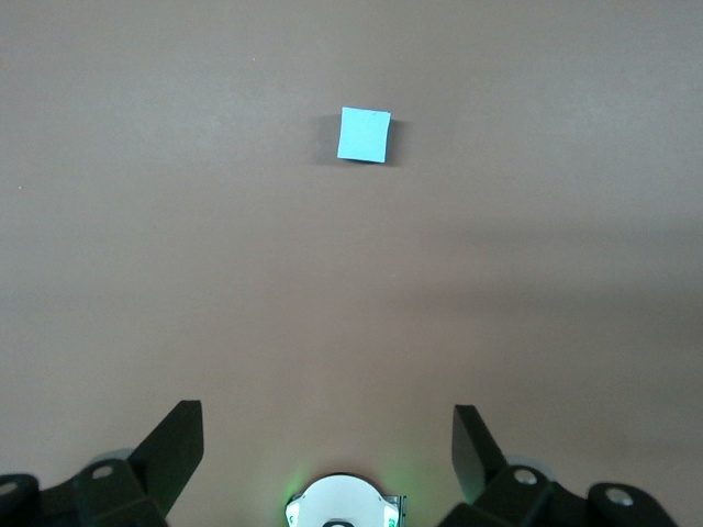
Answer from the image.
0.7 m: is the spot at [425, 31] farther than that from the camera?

no

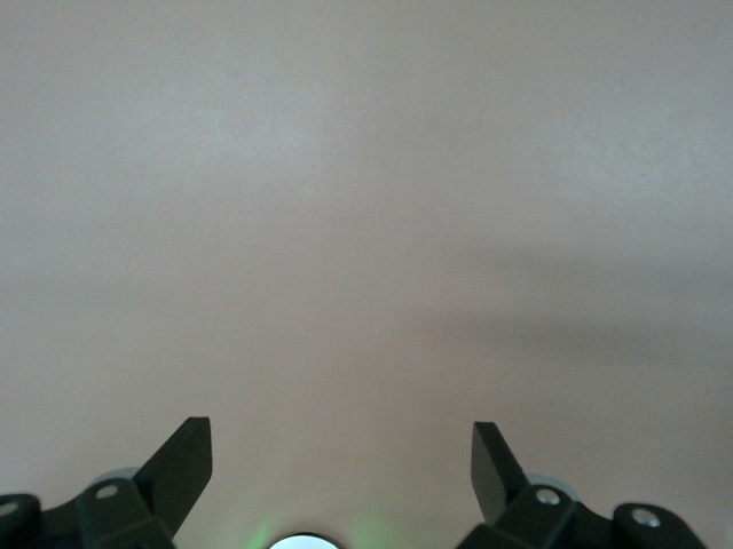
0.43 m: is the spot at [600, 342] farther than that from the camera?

yes

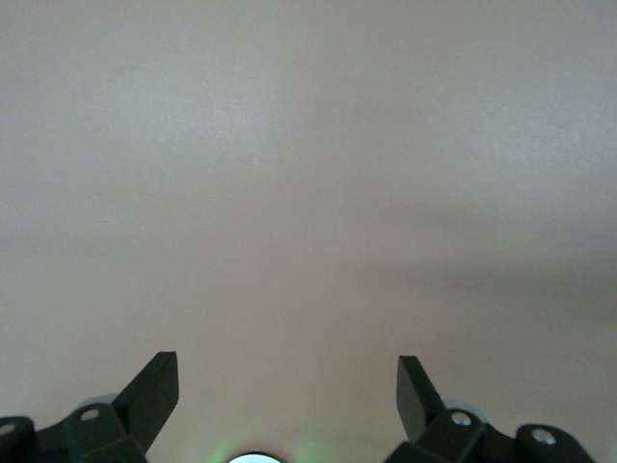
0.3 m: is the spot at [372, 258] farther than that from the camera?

yes

